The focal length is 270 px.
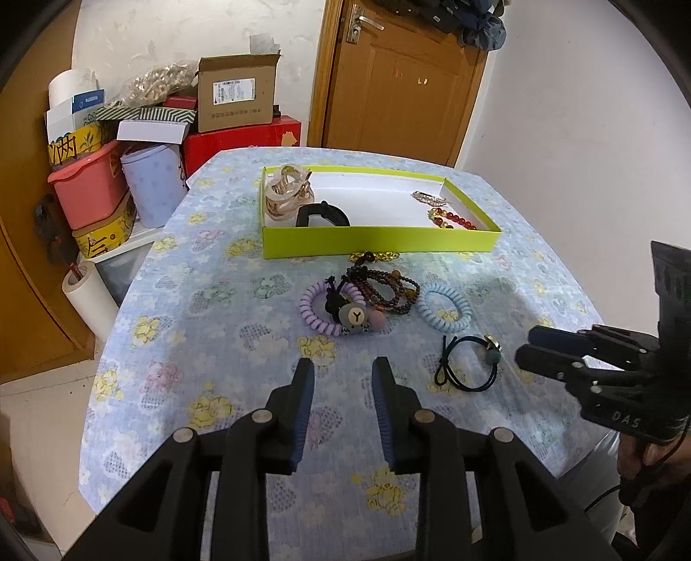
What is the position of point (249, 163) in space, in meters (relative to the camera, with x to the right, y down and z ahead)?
(-0.155, -0.225, 0.391)

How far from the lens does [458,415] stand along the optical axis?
155 millimetres

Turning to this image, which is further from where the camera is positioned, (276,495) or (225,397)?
(225,397)

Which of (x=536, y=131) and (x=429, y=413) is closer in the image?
(x=429, y=413)

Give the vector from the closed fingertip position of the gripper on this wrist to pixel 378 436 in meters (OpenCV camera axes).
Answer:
(0.023, 0.049, 0.011)

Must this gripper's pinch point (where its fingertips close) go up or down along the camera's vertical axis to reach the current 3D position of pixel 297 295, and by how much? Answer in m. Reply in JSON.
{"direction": "up", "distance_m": 0.035}

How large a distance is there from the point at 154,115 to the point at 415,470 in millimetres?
848

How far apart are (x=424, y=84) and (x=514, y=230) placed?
1.010 meters

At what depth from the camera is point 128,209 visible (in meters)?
0.598

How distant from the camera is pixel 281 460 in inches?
2.55

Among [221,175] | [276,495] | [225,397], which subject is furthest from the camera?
[221,175]

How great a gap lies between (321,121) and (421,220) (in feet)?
2.790

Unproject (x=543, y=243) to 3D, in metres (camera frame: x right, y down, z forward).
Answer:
(0.358, -0.094, 0.366)

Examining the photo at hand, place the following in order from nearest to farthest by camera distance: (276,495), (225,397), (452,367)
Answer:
(276,495) < (225,397) < (452,367)

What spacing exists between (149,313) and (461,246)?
0.317 metres

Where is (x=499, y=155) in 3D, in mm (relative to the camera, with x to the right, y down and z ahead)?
(873, -778, 1121)

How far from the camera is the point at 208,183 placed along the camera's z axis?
330 mm

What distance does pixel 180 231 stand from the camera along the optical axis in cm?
24.7

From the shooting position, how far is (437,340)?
0.196m

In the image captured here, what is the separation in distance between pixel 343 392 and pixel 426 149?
1400 mm

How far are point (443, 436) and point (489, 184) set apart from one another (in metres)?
1.597

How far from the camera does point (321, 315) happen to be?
19.8cm

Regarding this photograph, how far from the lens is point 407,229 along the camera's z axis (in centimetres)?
24.2

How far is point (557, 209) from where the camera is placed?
0.925m

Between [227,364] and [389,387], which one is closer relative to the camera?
[389,387]

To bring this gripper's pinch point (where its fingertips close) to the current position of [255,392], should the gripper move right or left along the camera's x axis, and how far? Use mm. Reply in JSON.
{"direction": "left", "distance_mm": 53}

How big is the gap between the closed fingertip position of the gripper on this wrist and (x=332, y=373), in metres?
0.040
